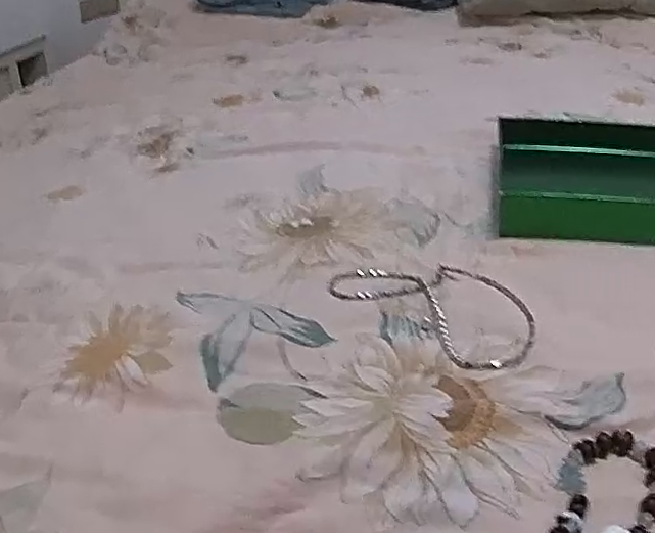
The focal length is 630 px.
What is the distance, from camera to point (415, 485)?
0.245m

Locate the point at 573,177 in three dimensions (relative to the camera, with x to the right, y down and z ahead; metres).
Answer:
(0.213, -0.085, 0.525)

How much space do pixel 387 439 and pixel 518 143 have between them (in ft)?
1.378

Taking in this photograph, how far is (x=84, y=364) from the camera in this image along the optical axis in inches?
13.85

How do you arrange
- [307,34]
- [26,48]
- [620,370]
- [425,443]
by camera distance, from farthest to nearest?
[26,48], [307,34], [620,370], [425,443]

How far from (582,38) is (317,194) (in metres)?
0.982

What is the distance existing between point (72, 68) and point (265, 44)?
495 mm

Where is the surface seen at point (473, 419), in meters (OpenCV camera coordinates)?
(0.066, 0.069, 0.274)

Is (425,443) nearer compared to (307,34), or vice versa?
(425,443)

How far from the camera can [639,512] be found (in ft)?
0.713

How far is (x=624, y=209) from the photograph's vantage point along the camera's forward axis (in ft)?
1.313

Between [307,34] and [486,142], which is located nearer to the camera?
[486,142]

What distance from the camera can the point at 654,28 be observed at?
1242 millimetres

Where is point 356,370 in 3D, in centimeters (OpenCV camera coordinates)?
(1.4, 5.3, 31.7)

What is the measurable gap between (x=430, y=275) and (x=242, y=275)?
124mm

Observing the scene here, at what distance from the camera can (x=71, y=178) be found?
69.8 centimetres

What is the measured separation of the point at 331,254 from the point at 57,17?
2178mm

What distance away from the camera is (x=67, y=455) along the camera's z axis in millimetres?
286

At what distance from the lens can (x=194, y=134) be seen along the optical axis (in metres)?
0.764

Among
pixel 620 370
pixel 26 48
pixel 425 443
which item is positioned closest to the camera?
pixel 425 443

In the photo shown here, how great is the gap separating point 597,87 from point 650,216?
1.728 ft

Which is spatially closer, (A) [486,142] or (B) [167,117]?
(A) [486,142]

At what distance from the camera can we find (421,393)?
11.60 inches
